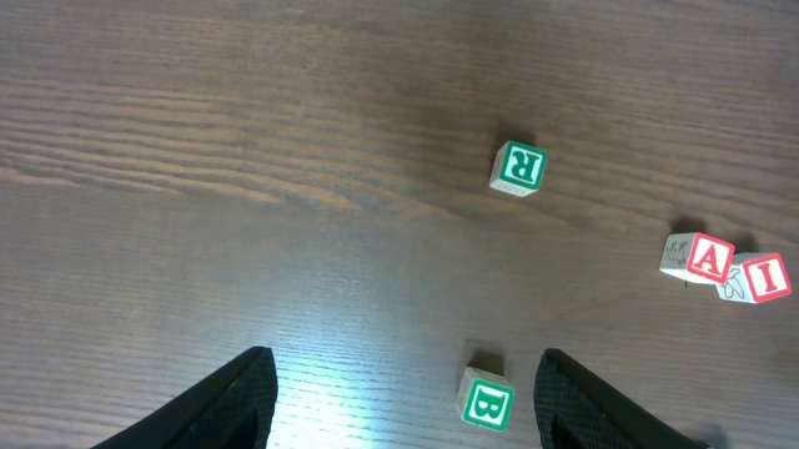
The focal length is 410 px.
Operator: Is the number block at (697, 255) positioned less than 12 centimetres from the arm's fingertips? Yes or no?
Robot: no
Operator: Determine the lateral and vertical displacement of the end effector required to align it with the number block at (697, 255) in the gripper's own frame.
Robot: 20.9 centimetres to the right, then 7.2 centimetres down
